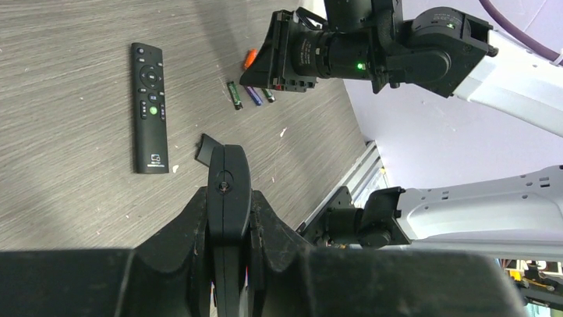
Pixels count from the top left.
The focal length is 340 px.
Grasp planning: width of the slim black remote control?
It's about 3.6 cm across.

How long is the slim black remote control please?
It's about 15.1 cm long.

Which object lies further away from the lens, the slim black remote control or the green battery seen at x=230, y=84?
The green battery is more distant.

